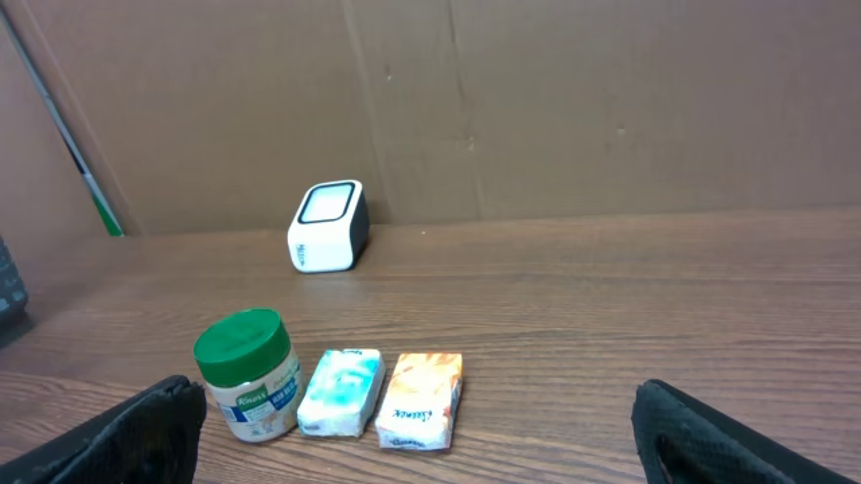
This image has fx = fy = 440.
Prompt: Quick one: down or up in the image to get the gripper clear of the white-and-teal tissue pack seen at <337, 409>?
Response: up

Prompt: Is the white-and-teal tissue pack seen at <337, 409> right of the claw?
Response: nope

Prompt: Assuming the fingertips can cover 20 inches in a straight line, is the jar seen at <246, 358> close enough for them to reach?
Response: yep

